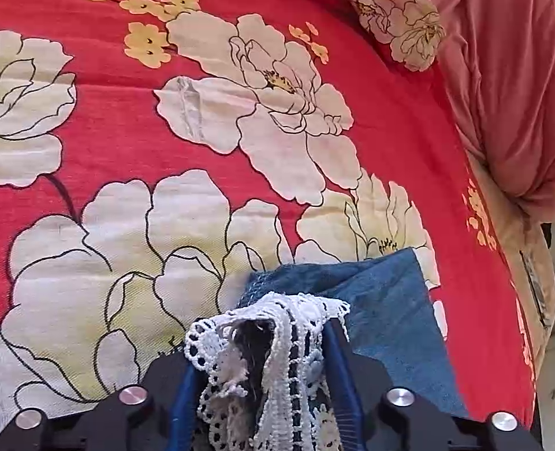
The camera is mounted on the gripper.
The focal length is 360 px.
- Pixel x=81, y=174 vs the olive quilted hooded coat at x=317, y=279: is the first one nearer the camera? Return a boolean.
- This image doesn't seem to have an olive quilted hooded coat in it.
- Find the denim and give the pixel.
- x=387, y=298
